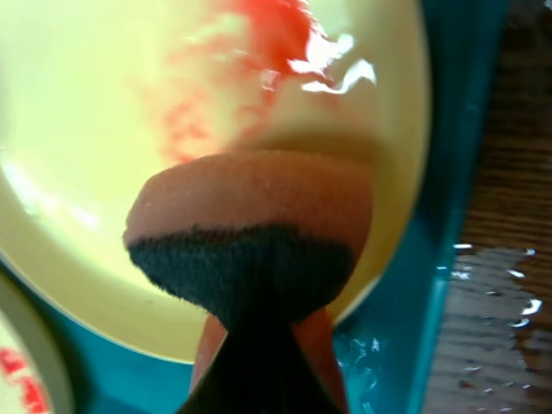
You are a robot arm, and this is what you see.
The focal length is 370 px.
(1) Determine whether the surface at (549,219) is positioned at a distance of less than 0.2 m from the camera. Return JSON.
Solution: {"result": true}
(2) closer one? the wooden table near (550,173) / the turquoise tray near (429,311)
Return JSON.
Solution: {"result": "wooden table"}
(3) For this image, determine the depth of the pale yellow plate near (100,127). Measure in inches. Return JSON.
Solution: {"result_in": 5.8}
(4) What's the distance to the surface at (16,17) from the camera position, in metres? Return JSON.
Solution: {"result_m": 0.137}
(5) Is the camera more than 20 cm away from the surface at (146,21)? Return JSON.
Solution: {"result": false}
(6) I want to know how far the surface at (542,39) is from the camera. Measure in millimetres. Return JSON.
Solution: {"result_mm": 90}
